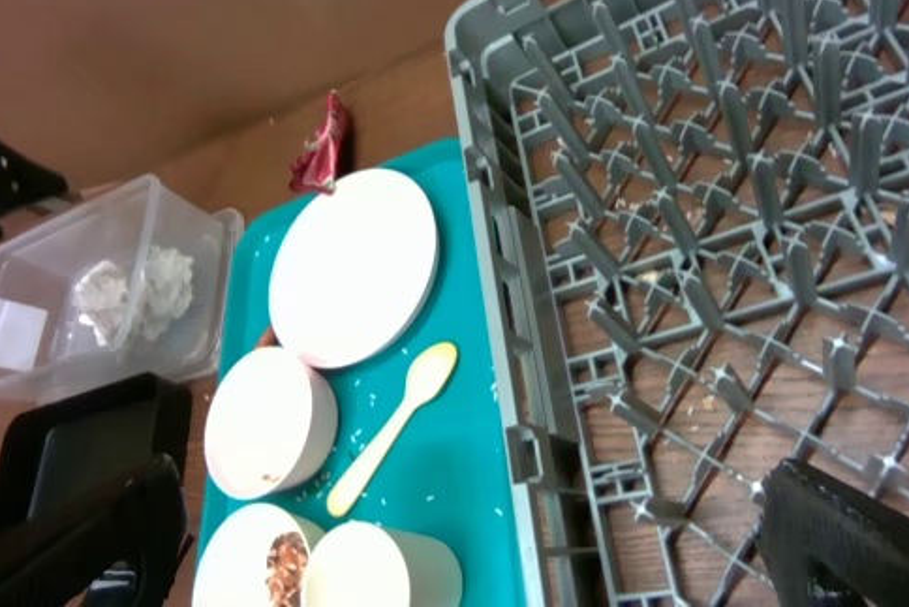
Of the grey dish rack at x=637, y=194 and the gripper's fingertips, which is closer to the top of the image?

The grey dish rack at x=637, y=194

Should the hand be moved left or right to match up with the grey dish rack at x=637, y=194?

Right

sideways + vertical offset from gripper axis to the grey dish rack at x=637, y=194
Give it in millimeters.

Right 119 mm, down 66 mm

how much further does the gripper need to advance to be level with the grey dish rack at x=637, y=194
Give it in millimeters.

Roughly 355 mm

